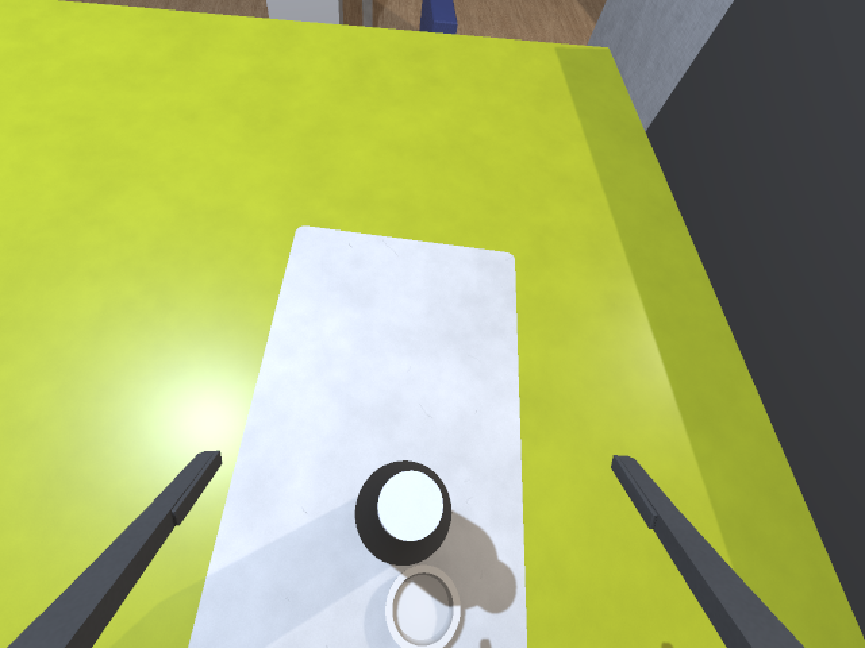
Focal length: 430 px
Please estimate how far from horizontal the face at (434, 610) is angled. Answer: about 0°
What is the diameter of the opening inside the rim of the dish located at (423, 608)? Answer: about 1.6 in
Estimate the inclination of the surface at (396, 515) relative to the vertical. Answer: about 90°
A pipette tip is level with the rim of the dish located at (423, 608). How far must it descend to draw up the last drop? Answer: about 0.3 in
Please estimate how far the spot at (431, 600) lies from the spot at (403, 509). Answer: about 5.9 in
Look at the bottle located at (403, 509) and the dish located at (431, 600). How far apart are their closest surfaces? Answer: about 0.3 in
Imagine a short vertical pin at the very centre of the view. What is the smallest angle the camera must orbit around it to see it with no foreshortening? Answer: about 62°
